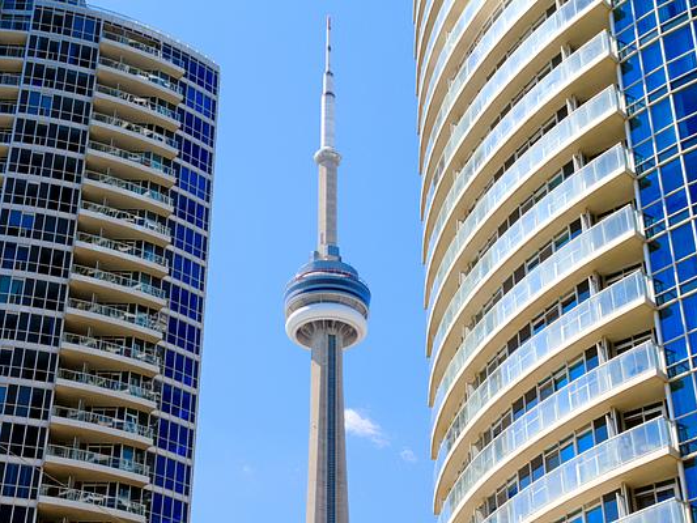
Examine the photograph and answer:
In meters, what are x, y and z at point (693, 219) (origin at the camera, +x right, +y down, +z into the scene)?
(12.40, -1.53, 44.81)

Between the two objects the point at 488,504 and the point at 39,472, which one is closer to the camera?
the point at 488,504

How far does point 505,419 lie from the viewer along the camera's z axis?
54299mm

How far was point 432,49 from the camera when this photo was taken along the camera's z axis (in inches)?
2761

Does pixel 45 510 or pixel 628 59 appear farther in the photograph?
pixel 45 510

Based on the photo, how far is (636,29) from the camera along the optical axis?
1996 inches

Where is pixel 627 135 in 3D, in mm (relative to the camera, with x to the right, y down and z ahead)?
(11048, -5005, 49498)

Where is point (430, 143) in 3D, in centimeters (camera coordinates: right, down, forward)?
(461, -662, 6982)

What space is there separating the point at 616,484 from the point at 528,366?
828 centimetres

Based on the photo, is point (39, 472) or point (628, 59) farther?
point (39, 472)

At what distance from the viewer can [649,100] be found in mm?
48812

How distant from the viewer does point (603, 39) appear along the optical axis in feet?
171

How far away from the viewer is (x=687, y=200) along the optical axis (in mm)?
45345

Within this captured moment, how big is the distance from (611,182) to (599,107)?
3.95 meters

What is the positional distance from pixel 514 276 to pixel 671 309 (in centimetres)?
1181

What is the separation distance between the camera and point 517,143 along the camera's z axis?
5746cm

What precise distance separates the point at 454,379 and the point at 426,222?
12882mm

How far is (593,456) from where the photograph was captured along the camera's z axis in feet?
149

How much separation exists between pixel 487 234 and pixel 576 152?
8.34m

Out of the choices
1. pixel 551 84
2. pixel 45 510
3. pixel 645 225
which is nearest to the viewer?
pixel 645 225

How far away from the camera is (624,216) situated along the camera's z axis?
157ft

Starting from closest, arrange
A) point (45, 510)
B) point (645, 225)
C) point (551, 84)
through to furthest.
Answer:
point (645, 225), point (551, 84), point (45, 510)

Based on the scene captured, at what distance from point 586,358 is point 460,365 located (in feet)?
38.3
